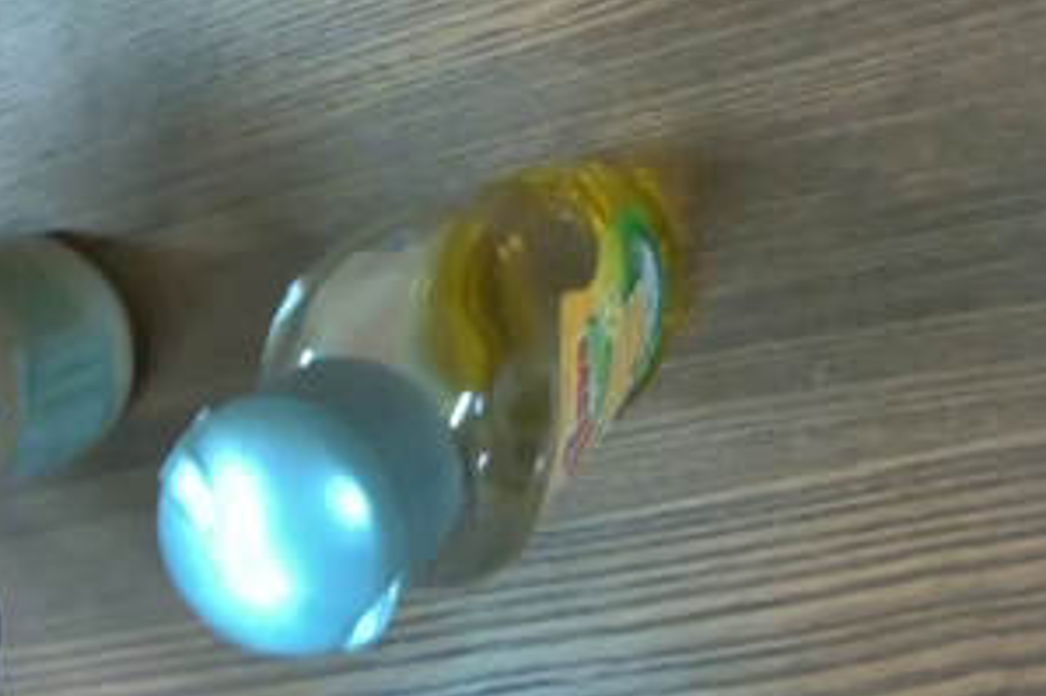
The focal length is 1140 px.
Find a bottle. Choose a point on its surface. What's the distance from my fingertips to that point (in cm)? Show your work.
Where the fingertips would meet: pixel (535, 624), depth ≈ 9.5 cm
Bottle: pixel (467, 337), depth ≈ 16.0 cm
Forward = object depth − fingertip depth = 16.0 − 9.5 = 6.5 cm
Right of the fingertips ≈ -1.0 cm
Down from the fingertips ≈ -1.7 cm
Total distance = √(forward² + right² + down²) = √(6.5² + (-1.0)² + (-1.7)²) = 6.8 cm
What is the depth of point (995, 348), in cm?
25.9
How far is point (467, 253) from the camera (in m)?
0.173
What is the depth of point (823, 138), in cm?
26.4
